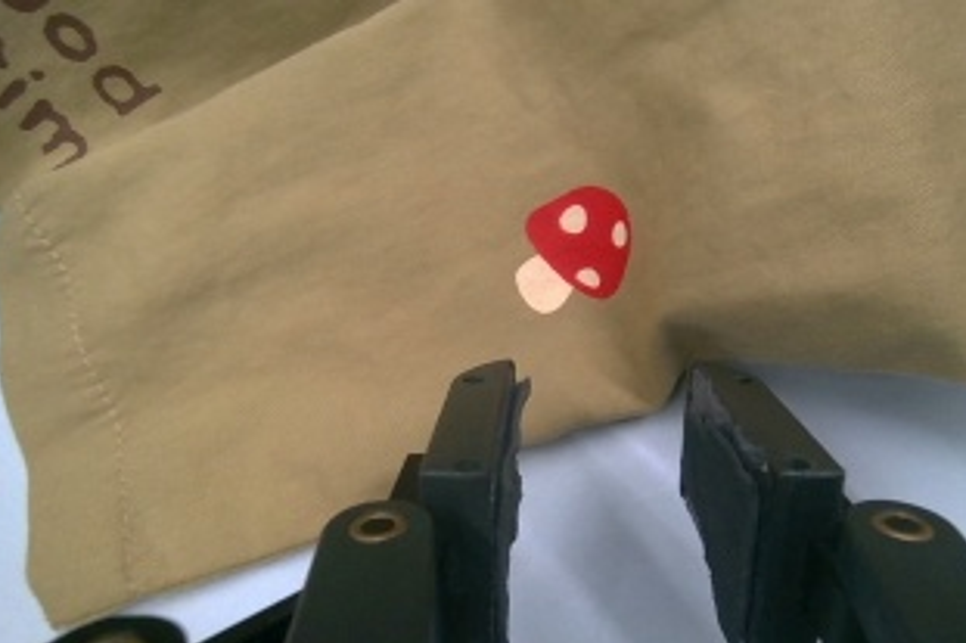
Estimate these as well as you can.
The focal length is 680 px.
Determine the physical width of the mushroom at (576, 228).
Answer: approx. 1.9cm
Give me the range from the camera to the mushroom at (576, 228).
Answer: approx. 14.6cm
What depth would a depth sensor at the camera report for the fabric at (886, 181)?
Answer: approx. 11.4cm
